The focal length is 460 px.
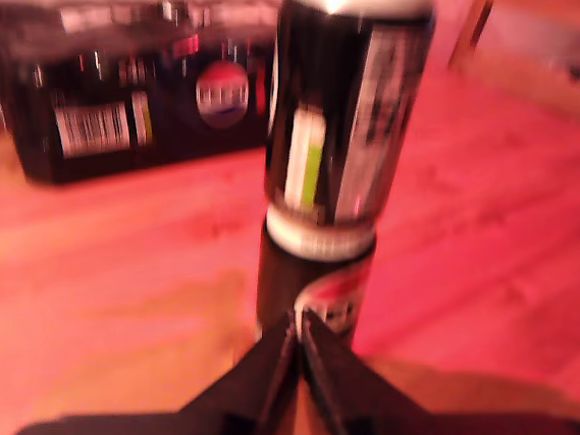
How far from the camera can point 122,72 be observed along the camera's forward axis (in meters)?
0.423

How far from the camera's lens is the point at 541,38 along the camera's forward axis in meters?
1.260

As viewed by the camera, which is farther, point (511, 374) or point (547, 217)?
point (547, 217)

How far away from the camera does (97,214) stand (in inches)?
16.40

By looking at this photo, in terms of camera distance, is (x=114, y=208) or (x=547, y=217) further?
(x=547, y=217)

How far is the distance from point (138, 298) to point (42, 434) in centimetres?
29.5

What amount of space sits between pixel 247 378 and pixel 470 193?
46.9cm

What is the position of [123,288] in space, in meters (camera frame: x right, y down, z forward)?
(-0.125, 0.054, 0.344)

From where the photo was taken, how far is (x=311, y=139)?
191mm

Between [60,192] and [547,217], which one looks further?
[547,217]

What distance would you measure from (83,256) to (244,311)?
0.142m

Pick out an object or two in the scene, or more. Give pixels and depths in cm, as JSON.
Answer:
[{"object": "bottom can", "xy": [309, 290], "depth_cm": 23.9}]

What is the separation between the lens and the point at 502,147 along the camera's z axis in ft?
2.026

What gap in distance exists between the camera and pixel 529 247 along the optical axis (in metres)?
0.436

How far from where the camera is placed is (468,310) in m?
0.359

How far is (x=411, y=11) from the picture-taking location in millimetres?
168

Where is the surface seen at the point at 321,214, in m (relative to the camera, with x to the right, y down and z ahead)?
(0.014, -0.001, 0.211)

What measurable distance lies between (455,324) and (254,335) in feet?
0.493
